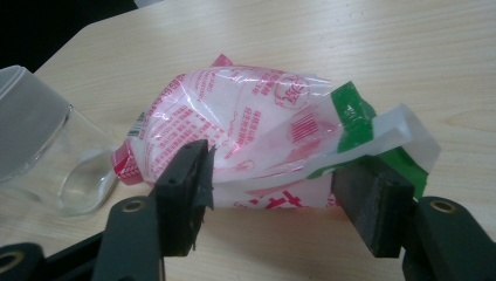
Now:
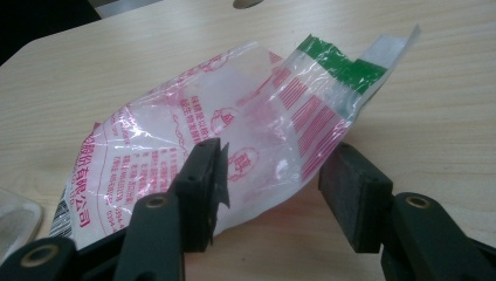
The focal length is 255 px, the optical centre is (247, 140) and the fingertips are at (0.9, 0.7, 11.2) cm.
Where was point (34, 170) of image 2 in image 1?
[111, 124]
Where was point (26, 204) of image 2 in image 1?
[113, 146]
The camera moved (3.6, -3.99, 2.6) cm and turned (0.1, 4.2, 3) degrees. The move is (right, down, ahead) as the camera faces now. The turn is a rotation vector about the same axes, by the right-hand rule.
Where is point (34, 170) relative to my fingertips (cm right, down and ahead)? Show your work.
In image 1: (111, 124)
Lens distortion: small
Without the rotation = (111, 124) rotated by (-0.1, -4.2, -3) degrees = (85, 132)
Shift in x = 85 - 34 = 51 px
Pixels from centre = 85 - 247 = -162 px
Depth = (focal length · move right - pixels from centre · move ahead) / shift = (255 · 3.6 - (-162) · 2.6) / 51 = (918 - (-421.2)) / 51 = 1339.2 / 51 = 26.3 cm
Right of the camera ≈ -22.2 cm
Down from the camera ≈ 3.1 cm
From the fingertips = (right, down, depth) - fingertips = (-22.2, 3.1, 26.3) - (0.9, 0.7, 11.2) = (-23.1, 2.4, 15.1) cm
Between the fingers? no
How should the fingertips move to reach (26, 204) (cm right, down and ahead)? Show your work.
In image 1: (113, 146)
Lens distortion: small
Without the rotation = (113, 146) rotated by (-0.1, -4.2, -3) degrees = (89, 155)
Shift in x = 89 - 26 = 63 px
Pixels from centre = 89 - 247 = -158 px
Depth = (focal length · move right - pixels from centre · move ahead) / shift = (255 · 3.6 - (-158) · 2.6) / 63 = (918 - (-410.8)) / 63 = 1328.8 / 63 = 21.1 cm
Right of the camera ≈ -18.5 cm
Down from the camera ≈ 5.3 cm
From the fingertips = (right, down, depth) - fingertips = (-18.5, 5.3, 21.1) - (0.9, 0.7, 11.2) = (-19.4, 4.6, 9.9) cm
Between the fingers? no
